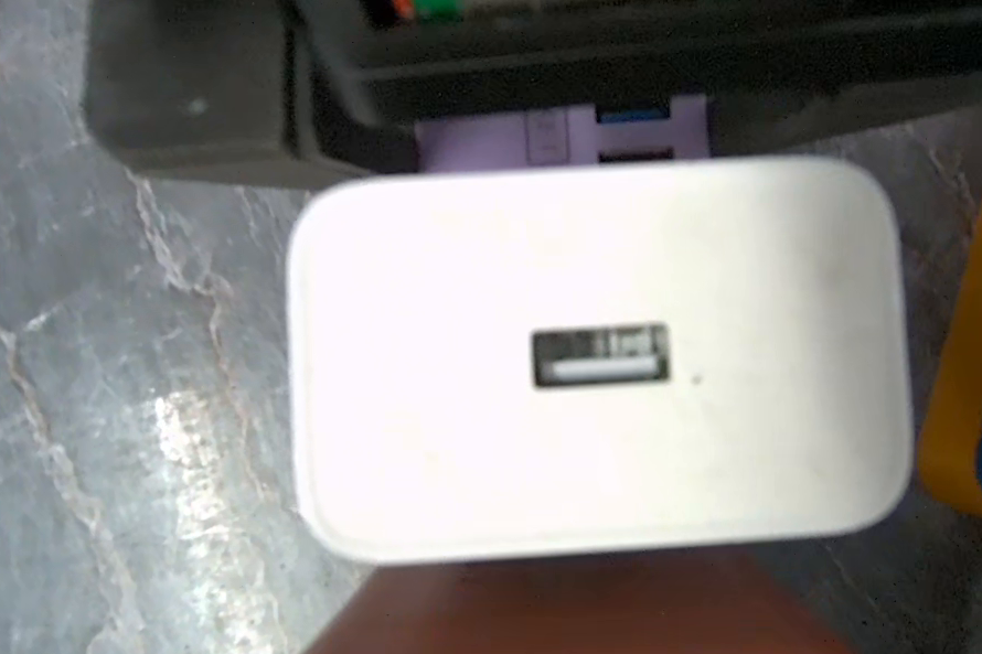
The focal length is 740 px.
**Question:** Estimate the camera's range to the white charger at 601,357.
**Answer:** 65 mm.

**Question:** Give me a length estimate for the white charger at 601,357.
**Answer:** 55 mm.

